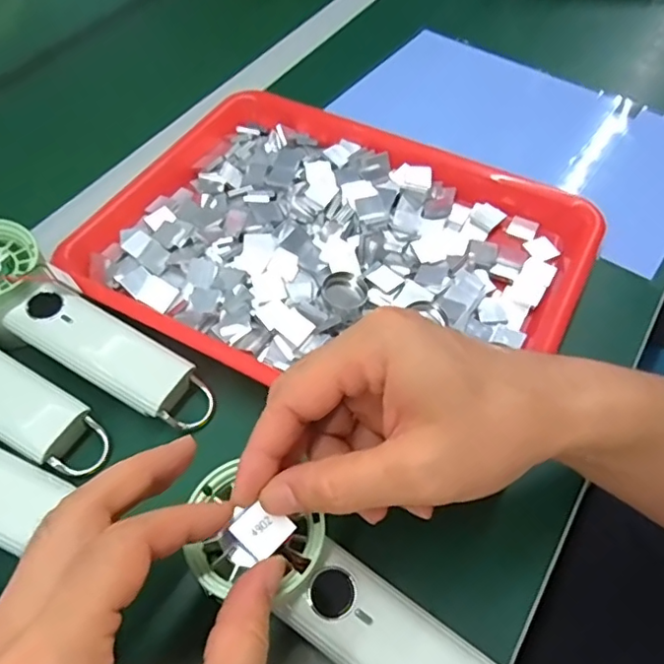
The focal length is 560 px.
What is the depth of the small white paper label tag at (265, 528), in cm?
23.0
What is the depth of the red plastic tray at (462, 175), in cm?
40.8
